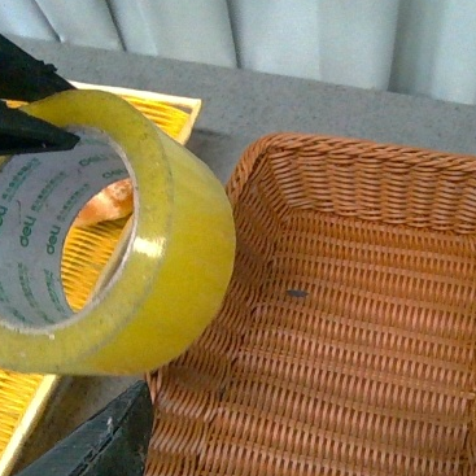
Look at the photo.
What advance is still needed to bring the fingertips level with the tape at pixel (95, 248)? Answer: Approx. 314 millimeters
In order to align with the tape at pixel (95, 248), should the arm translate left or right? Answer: Left
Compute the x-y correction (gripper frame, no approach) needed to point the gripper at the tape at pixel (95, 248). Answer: 195 millimeters left, 127 millimeters down
